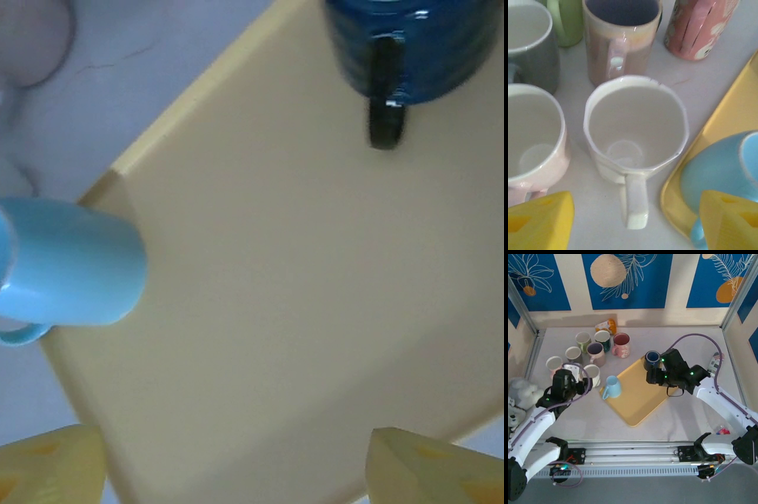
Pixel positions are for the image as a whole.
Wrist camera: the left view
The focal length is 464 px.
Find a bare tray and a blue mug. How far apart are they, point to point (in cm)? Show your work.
Bare tray: pixel (326, 294), depth ≈ 27.6 cm
Blue mug: pixel (50, 265), depth ≈ 25.4 cm
Offset in the image plane ≈ 15.7 cm
Depth offset = 27.6 - 25.4 = 2.2 cm
Total distance = √(offset in the image plane² + depth offset²) = √(15.7² + 2.2²) = 15.9 cm
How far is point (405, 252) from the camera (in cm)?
25.9
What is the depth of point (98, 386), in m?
0.337
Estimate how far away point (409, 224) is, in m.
0.259
